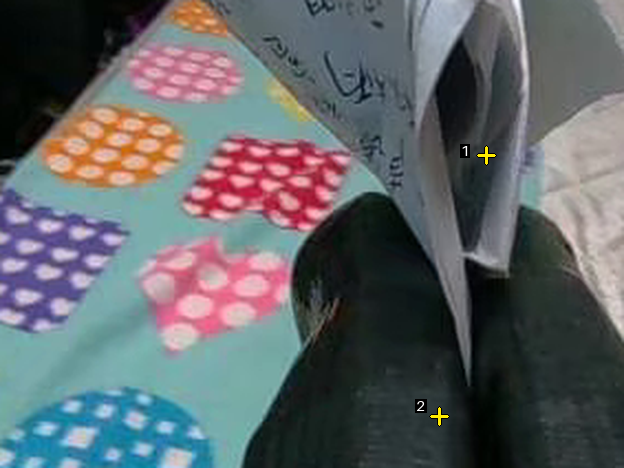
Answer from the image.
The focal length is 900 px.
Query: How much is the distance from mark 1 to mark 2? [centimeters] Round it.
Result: Approximately 3 centimeters
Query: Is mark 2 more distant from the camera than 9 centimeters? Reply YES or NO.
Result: NO
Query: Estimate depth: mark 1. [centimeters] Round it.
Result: Approximately 8 centimeters
